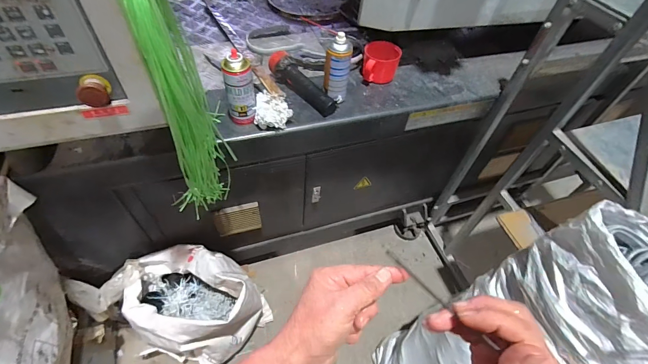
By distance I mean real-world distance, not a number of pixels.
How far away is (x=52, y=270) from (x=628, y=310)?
1.275 metres

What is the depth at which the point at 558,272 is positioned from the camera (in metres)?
0.651

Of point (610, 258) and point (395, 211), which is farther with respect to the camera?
point (395, 211)

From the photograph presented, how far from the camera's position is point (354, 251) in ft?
4.874

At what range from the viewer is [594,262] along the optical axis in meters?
0.592

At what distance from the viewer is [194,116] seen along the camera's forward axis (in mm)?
610

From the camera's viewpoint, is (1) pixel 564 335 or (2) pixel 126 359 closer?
(1) pixel 564 335

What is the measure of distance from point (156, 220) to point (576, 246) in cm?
111.0

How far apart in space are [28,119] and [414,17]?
881 millimetres

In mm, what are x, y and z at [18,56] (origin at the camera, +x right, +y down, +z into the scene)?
(-416, -171, 434)

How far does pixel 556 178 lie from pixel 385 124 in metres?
1.163

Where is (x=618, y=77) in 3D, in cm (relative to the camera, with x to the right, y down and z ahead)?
(111.5, -39.5, 121.0)

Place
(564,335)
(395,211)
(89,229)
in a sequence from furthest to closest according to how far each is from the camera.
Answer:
(395,211) > (89,229) > (564,335)

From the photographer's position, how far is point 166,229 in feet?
3.533

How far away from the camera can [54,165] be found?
69.9 cm

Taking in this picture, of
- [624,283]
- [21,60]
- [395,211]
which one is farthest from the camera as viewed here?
[395,211]

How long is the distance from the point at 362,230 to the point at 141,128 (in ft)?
3.581

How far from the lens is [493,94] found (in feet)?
3.211

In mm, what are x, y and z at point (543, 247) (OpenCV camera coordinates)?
(483, 143, 701)

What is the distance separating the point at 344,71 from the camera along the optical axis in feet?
2.610

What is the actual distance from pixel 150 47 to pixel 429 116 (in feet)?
2.442

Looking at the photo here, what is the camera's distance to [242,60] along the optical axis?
2.291ft

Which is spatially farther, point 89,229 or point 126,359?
point 126,359
